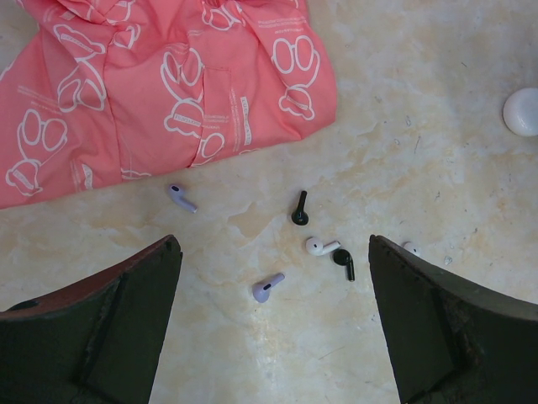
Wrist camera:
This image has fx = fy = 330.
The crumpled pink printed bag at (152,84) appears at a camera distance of 21.7 cm.
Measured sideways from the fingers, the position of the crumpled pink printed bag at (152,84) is 8.3 cm to the left.
